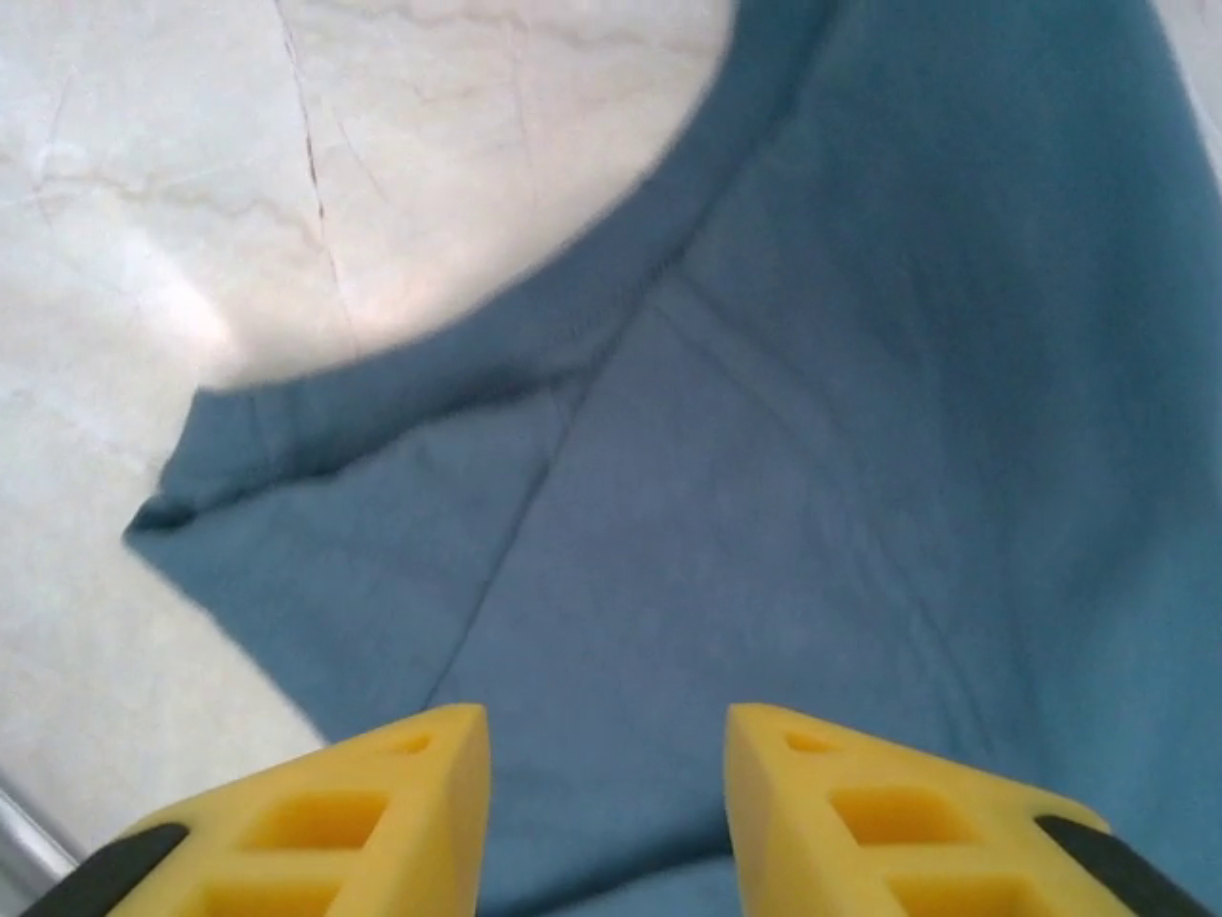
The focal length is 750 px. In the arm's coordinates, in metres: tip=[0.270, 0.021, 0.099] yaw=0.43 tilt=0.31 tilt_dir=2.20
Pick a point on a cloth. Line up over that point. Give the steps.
Cloth: pixel (842, 438)
Going straight down, the gripper lands at: (626, 558)
Offset right in the picture ≈ 0.048 m
Offset up in the picture ≈ 0.028 m
Picture right, in the arm's axes = (cos(yaw), sin(yaw)) = (cos(0.43), sin(0.43)) = (0.909, 0.417)
Picture up, in the arm's axes = (-sin(yaw), cos(yaw)) = (-0.417, 0.909)
Move = offset right * picture right + offset up * picture up = 0.048 * (0.909, 0.417) + 0.028 * (-0.417, 0.909) = (0.032, 0.045) m
Goal = tip + move = (0.270, 0.021) + (0.032, 0.045) = (0.302, 0.066) m
Distance to move = sqrt(0.032^2 + 0.045^2) = 0.055 m
Already lined up (within 0.02 m)? 0.055 >= 0.02, so no
